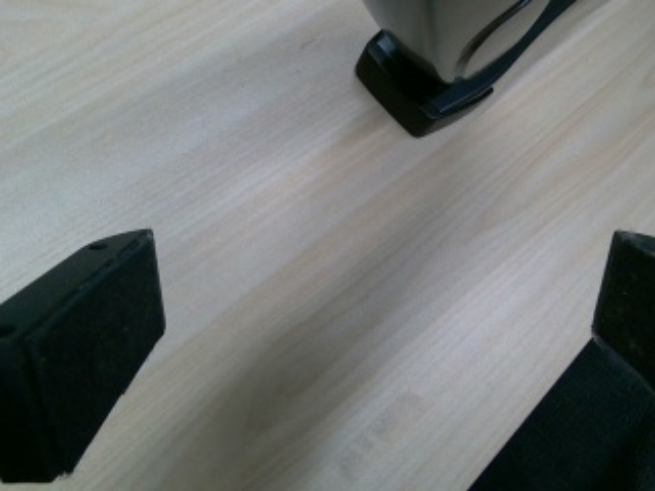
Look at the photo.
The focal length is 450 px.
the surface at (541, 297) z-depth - 189 mm
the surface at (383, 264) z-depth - 177 mm
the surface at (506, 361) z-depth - 177 mm
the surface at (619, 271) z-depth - 82 mm
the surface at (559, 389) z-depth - 185 mm
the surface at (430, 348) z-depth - 172 mm
